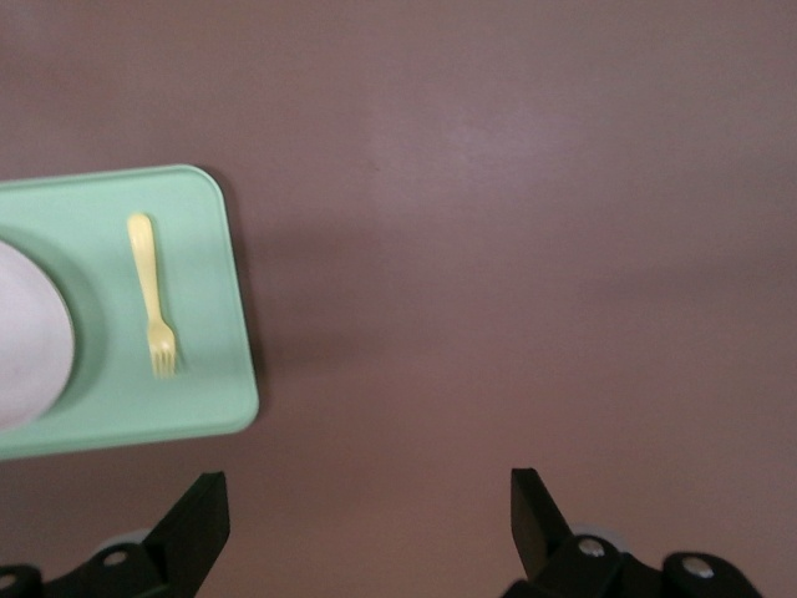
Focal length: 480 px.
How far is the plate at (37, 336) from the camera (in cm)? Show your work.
Physical size ≈ 15.1 cm
Edge pixels: (37, 267), (37, 417)
Apparent size = 417 − 267 = 150 px
Depth = focal length × physical size / apparent size = 480 × 15.1 / 150 = 48.3 cm
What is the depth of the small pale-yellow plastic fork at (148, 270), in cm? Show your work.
Physical size ≈ 16.2 cm
Edge pixels: (138, 213), (168, 376)
Apparent size = √((168 − 138)² + (376 − 213)²) = 166 px
Depth = focal length × physical size / apparent size = 480 × 16.2 / 166 = 46.8 cm
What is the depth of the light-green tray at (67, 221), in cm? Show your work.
Physical size ≈ 27.0 cm
Edge pixels: (102, 173), (130, 442)
Apparent size = √((130 − 102)² + (442 − 173)²) = 270 px
Depth = focal length × physical size / apparent size = 480 × 27.0 / 270 = 48.0 cm
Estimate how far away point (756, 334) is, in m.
0.504
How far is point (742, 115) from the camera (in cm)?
45.6
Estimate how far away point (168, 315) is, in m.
0.470
